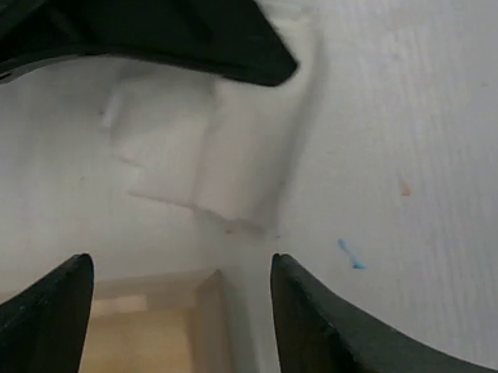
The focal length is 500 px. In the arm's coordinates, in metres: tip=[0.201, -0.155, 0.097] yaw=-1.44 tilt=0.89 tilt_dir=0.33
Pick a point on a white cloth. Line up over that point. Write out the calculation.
White cloth: at (207, 138)
Spot straight below the gripper: (234, 239)
Offset right in the image: about -0.012 m
Offset up in the image: about 0.046 m
Image right, in the arm's axes = (cos(yaw), sin(yaw)) = (cos(-1.44), sin(-1.44)) = (0.130, -0.991)
Image up, in the arm's axes = (-sin(yaw), cos(yaw)) = (0.991, 0.130)
Move = offset right * image right + offset up * image up = -0.012 * (0.130, -0.991) + 0.046 * (0.991, 0.130) = (0.044, 0.018) m
Goal = tip + move = (0.201, -0.155) + (0.044, 0.018) = (0.245, -0.137) m
Distance to move = sqrt(0.044^2 + 0.018^2) = 0.048 m
Lined up to begin with (within 0.02 m)? 0.048 >= 0.02, so no
